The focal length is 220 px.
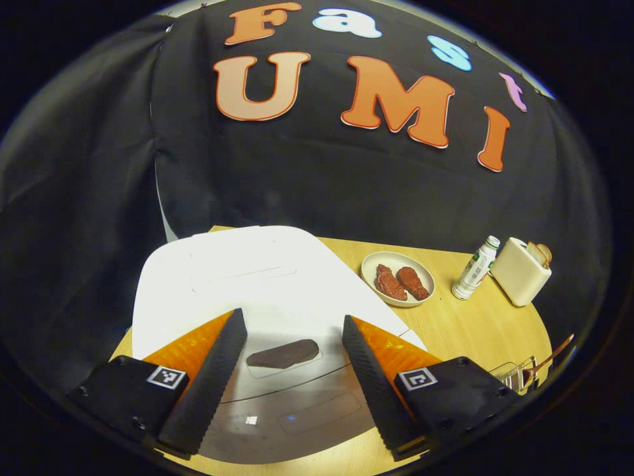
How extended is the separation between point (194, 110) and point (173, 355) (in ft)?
2.338

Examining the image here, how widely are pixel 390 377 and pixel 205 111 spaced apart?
29.21 inches

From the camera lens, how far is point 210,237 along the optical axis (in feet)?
0.880

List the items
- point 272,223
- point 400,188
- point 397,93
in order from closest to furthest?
point 397,93 → point 400,188 → point 272,223

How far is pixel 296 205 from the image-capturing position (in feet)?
2.152

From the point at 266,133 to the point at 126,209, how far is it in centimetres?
53.0

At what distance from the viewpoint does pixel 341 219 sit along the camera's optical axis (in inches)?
26.82

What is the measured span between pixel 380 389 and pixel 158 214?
2.944 ft

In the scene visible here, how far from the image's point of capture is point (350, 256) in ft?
1.993

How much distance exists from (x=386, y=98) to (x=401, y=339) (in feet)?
2.061

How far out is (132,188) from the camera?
0.476 metres

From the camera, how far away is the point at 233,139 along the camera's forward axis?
525 millimetres

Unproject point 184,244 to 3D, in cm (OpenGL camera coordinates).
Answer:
(-17.9, -1.1, -24.6)

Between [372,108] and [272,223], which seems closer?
[372,108]

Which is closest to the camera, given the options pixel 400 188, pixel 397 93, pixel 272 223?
pixel 397 93

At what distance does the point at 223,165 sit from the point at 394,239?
0.641 m

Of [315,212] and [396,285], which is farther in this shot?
[315,212]

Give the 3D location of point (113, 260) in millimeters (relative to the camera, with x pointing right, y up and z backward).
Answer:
(-632, -83, -426)

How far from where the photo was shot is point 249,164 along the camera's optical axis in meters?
0.575

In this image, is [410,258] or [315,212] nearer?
[410,258]

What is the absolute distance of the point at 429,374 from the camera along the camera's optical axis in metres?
0.067

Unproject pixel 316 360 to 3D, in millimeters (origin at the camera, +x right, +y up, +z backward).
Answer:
(3, -110, -142)

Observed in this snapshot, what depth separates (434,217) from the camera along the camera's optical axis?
666 mm
